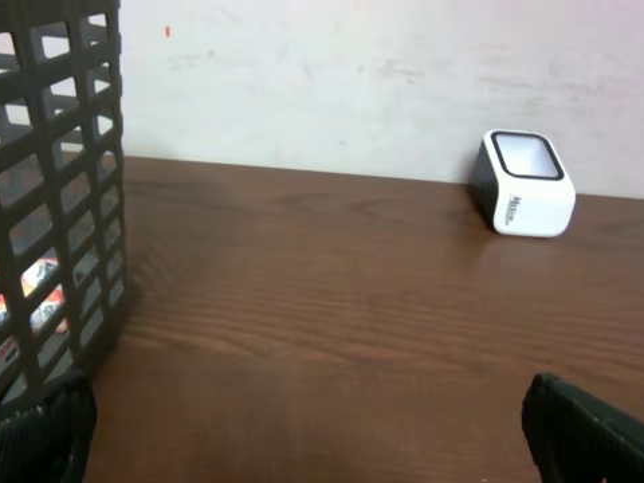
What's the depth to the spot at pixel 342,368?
~12.3 in
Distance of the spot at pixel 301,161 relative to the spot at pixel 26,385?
~17.8 in
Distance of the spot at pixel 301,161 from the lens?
~23.6 in
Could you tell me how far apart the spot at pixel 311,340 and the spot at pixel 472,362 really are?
~4.8 in
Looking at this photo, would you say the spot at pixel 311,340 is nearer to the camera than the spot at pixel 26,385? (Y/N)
N
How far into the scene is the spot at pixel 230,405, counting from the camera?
~10.9 in
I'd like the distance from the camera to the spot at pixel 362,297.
~15.1 in
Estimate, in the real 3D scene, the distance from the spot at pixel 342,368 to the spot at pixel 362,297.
~3.3 in
